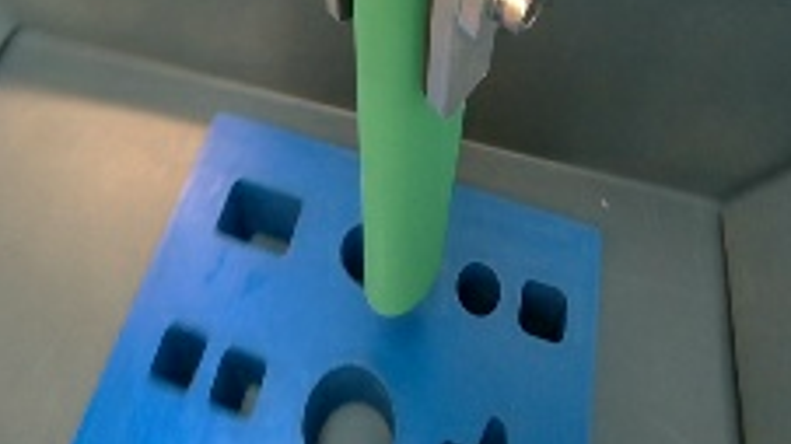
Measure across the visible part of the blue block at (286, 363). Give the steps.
Physical span ≈ 23.6 cm
Endpoints: (115, 354), (590, 379)
Apparent span = sqrt((590 - 115)^2 + (379 - 354)^2) = 476 px
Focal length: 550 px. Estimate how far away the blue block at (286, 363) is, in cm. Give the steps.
Depth = focal length * physical span / apparent span = 550 * 23.6 / 476 = 27.3 cm
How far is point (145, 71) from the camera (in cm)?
42.3
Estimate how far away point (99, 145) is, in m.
0.39
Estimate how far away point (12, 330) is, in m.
0.33
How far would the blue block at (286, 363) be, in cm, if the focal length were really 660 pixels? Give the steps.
Depth = focal length * physical span / apparent span = 660 * 23.6 / 476 = 32.7 cm
